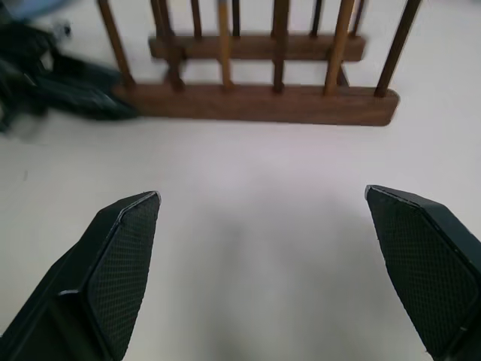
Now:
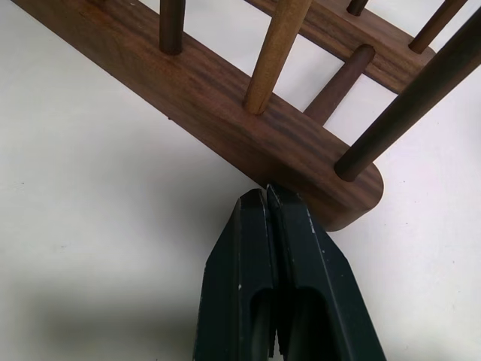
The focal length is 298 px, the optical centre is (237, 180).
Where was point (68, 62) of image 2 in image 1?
[198, 156]
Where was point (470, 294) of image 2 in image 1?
out of view
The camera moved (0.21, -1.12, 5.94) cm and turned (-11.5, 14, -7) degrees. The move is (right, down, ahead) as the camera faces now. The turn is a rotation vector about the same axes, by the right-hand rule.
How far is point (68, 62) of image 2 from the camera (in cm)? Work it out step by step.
Match in image 1: (198, 156)
Lens distortion: small
With the camera's turn undone = (198, 156) rotated by (11.5, -14, 7) degrees = (124, 80)
Shift in x = 124 - 68 = 56 px
Pixels from centre = 124 - 237 = -113 px
Depth = (focal length * move right - pixels from centre * move ahead) / shift = (298 * 0.21 - (-113) * 5.94) / 56 = (62.58 - (-671.22)) / 56 = 733.8 / 56 = 13.1 cm
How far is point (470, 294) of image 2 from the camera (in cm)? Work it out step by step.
Match in image 1: out of view, so can't triangulate
Depth ~ 10.9 cm
